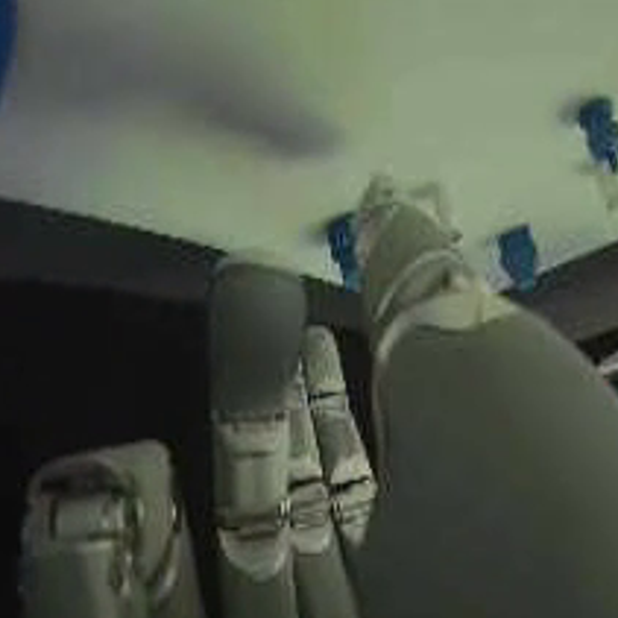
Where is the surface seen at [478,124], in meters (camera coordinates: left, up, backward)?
(-0.054, 0.053, -0.124)

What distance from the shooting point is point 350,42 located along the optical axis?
96mm

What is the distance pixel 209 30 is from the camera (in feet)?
0.290

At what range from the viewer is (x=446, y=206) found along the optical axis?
0.164m

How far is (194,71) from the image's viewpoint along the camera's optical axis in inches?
3.85

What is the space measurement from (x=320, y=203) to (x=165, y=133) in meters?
0.065

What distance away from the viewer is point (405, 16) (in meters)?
0.090

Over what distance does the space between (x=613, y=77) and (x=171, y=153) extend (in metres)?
0.142

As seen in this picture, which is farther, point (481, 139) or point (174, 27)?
point (481, 139)

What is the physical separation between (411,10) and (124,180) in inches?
3.70

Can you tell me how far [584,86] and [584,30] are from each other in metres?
0.024

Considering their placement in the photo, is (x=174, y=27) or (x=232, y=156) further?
(x=232, y=156)

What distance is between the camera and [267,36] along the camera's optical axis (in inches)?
3.63

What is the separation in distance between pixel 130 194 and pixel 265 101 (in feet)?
0.181

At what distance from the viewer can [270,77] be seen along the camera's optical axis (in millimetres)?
104

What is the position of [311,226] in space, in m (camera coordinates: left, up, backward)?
(-0.001, 0.028, -0.173)

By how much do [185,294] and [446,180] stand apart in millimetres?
136

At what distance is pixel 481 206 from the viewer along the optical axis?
171 mm

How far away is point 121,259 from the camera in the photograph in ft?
0.568

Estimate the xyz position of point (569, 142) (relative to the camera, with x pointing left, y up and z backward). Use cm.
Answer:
(-9.7, 5.8, -13.0)
